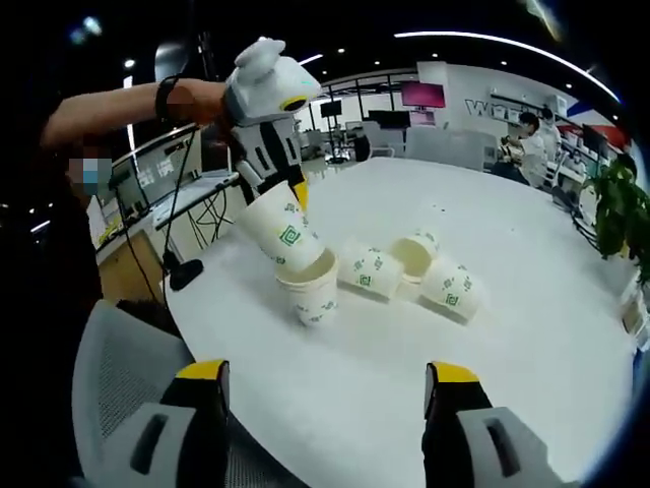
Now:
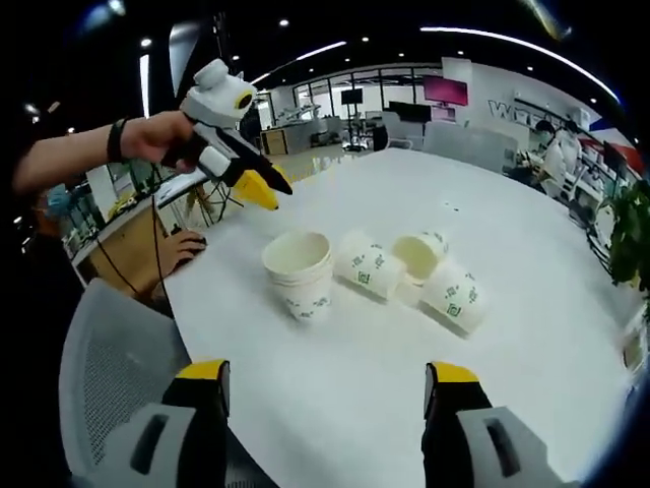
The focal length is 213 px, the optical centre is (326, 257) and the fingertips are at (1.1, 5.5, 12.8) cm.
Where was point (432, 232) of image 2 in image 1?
[423, 233]
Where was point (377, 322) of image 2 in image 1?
[380, 320]
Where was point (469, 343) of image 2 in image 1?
[469, 329]
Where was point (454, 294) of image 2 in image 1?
[451, 285]
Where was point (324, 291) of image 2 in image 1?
[330, 295]
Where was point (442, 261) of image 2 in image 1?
[435, 259]
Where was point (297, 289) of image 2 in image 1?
[305, 295]
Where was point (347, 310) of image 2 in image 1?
[352, 311]
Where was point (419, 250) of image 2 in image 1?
[414, 250]
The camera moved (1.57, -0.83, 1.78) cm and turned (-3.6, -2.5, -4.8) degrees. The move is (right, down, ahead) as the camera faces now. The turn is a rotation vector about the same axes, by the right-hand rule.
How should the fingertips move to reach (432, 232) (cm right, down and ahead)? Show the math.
Match in image 1: (423, 233)
Lens distortion: small
Without the rotation = (423, 233) rotated by (3.6, 2.5, 4.8) degrees = (438, 228)
Disparity in x = 438 - 432 = 6 px, too small to triangulate
Estimated depth ≈ 28.8 cm
Right of the camera ≈ 15.8 cm
Down from the camera ≈ -3.8 cm
From the fingertips = (right, down, depth) - fingertips = (15.8, -3.8, 28.8) - (1.1, 5.5, 12.8) = (14.7, -9.3, 16.0) cm
If I closed now, would that point be between the fingertips? no
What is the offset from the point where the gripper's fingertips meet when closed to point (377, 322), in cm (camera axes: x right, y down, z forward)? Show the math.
Match in image 1: (380, 320)
Lens distortion: small
Without the rotation = (380, 320) rotated by (3.6, 2.5, 4.8) degrees = (384, 311)
Disparity in y = 311 - 322 = -11 px
Pixels from centre = 311 - 257 = 54 px
Depth = (focal length × move down - pixels from centre × move ahead) / disparity = (213 × (-0.83) - 54 × 1.78) / (-11) = (-176.79 - 96.12) / (-11) = -272.91 / (-11) = 24.8 cm
Right of the camera ≈ 6.3 cm
Down from the camera ≈ 8.0 cm
From the fingertips = (right, down, depth) - fingertips = (6.3, 8.0, 24.8) - (1.1, 5.5, 12.8) = (5.2, 2.5, 12.0) cm
If I closed now, would that point be between the fingertips? no
